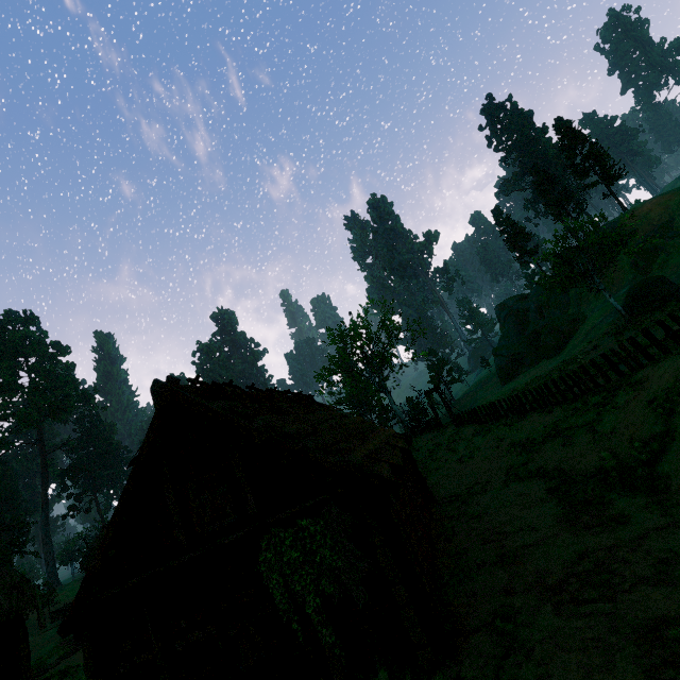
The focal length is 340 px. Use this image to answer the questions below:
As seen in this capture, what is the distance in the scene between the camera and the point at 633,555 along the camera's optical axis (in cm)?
712

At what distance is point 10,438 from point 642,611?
110 m

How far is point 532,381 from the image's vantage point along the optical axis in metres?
31.3

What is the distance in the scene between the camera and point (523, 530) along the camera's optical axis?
33.6ft

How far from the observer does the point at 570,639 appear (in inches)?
229

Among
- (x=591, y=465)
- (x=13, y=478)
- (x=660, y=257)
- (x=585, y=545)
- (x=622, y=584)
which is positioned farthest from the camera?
(x=13, y=478)

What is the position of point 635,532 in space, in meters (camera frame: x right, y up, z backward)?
(6.79, -4.42, -7.80)

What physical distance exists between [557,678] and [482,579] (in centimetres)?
362

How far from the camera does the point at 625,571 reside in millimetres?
6789

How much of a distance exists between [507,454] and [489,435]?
349cm

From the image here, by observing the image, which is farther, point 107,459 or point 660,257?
point 107,459

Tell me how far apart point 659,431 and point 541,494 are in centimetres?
418

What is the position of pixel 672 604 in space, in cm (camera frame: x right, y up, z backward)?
(547, -435, -560)

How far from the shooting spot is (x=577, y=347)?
3525 cm

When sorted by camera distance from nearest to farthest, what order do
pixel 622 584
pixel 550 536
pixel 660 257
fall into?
pixel 622 584 → pixel 550 536 → pixel 660 257

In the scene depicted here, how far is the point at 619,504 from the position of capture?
9289 millimetres

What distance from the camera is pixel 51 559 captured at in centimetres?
5838

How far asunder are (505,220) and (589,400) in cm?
5597

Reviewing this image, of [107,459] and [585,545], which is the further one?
[107,459]

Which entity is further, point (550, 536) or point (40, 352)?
point (40, 352)

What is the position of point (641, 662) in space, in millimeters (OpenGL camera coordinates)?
(4347, -4653, -4906)

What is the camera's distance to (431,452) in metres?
26.2

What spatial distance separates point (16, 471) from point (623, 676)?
107487 millimetres
